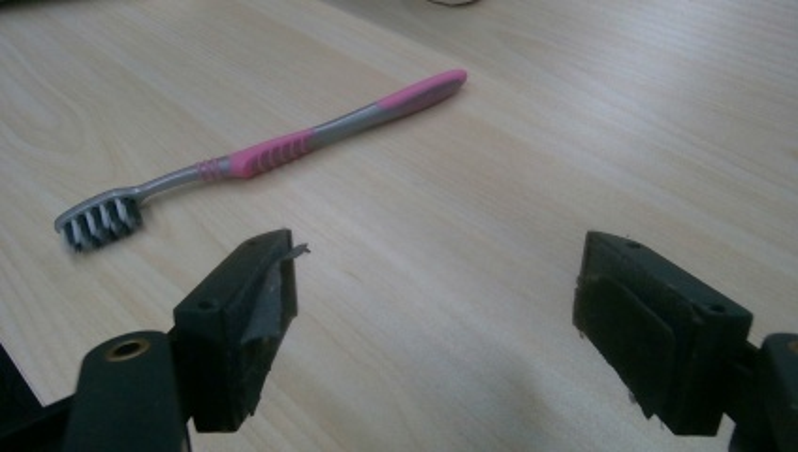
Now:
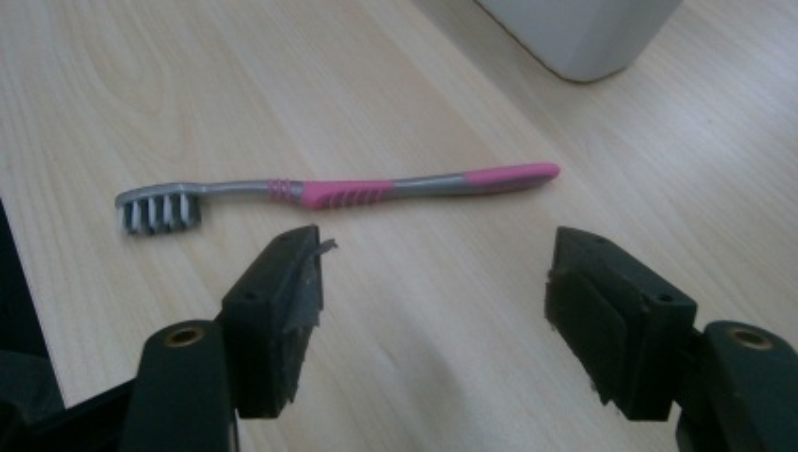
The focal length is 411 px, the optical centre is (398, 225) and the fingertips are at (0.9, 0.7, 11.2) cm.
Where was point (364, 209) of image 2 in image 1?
[295, 164]
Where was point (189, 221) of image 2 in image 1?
[129, 221]
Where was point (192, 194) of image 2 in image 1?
[127, 198]
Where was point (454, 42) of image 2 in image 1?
[341, 9]
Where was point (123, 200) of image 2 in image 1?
[61, 222]
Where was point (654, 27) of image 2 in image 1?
out of view
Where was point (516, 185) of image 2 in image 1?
[430, 99]
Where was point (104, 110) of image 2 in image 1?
[29, 162]
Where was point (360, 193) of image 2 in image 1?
[283, 147]
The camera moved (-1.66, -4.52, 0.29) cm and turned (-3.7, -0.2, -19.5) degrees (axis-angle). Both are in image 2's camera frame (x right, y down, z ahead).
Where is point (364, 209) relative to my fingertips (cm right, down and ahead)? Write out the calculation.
In image 1: (295, 164)
Lens distortion: small
With the camera's turn undone = (295, 164) rotated by (3.7, 0.2, 19.5) degrees = (326, 106)
Disparity in y = 106 − 209 = -103 px
Pixels from centre = 106 − 225 = -119 px
Depth = (focal length × move down − pixels from centre × move ahead) / disparity = (411 × (-4.52) − (-119) × 0.29) / (-103) = (-1857.72 − (-34.51)) / (-103) = -1823.21 / (-103) = 17.7 cm
Right of the camera = (x − centre x) × depth / focal length = (364 − 398) × 17.7 / 411 = -1.5 cm
Down from the camera = (y − centre y) × depth / focal length = (209 − 225) × 17.7 / 411 = -0.7 cm
Offset = (right, down, depth) − fingertips = (-1.5, -0.7, 17.7) − (0.9, 0.7, 11.2) = (-2.4, -1.4, 6.5) cm
Would the fingertips close on that exact spot? no
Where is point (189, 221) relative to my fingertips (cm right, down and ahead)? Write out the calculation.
In image 1: (129, 221)
Lens distortion: small
With the camera's turn undone = (129, 221) rotated by (3.7, 0.2, 19.5) degrees = (150, 105)
Disparity in y = 105 − 221 = -116 px
Pixels from centre = 105 − 225 = -120 px
Depth = (focal length × move down − pixels from centre × move ahead) / disparity = (411 × (-4.52) − (-120) × 0.29) / (-116) = (-1857.72 − (-34.8)) / (-116) = -1822.92 / (-116) = 15.7 cm
Right of the camera = (x − centre x) × depth / focal length = (189 − 398) × 15.7 / 411 = -8.0 cm
Down from the camera = (y − centre y) × depth / focal length = (221 − 225) × 15.7 / 411 = -0.2 cm
Offset = (right, down, depth) − fingertips = (-8.0, -0.2, 15.7) − (0.9, 0.7, 11.2) = (-8.9, -0.9, 4.5) cm
Would the fingertips close on that exact spot? no
